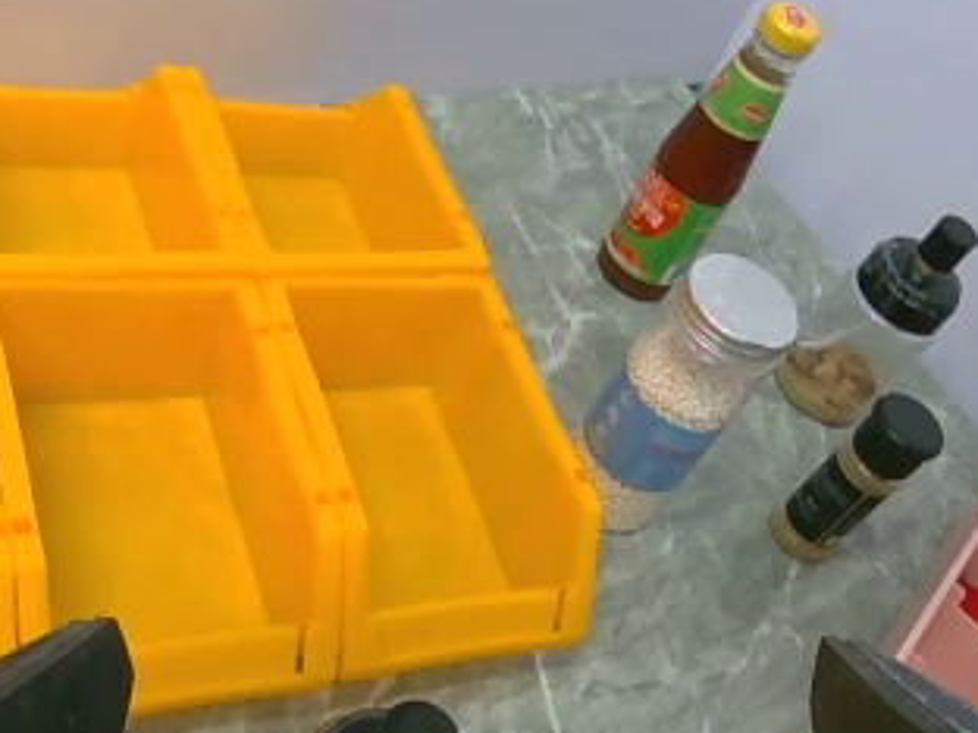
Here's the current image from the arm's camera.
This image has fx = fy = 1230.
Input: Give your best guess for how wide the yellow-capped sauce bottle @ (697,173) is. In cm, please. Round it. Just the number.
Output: 5
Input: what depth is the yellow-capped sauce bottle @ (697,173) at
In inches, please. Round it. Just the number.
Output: 27
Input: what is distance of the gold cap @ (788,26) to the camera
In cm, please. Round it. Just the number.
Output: 63
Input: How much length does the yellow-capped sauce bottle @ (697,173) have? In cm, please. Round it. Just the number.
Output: 19
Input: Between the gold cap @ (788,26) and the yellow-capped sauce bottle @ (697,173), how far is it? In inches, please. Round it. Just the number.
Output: 4
